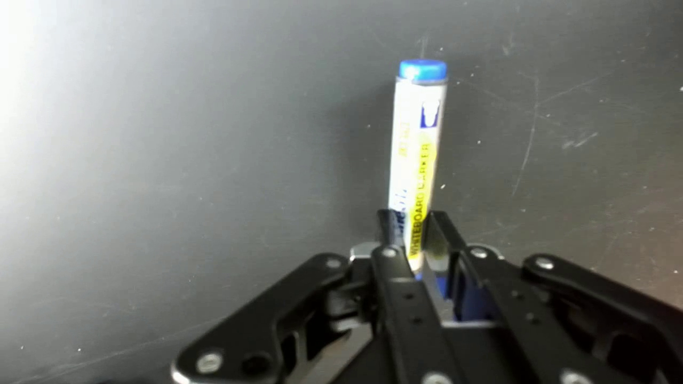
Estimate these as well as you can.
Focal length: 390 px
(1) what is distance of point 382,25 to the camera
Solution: Roughly 0.170 m.
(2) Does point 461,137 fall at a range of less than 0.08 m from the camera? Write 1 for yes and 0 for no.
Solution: 0
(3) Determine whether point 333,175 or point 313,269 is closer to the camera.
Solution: Point 313,269 is closest.
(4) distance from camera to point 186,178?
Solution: Approximately 0.194 m.
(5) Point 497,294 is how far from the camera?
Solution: It's about 0.098 m away.
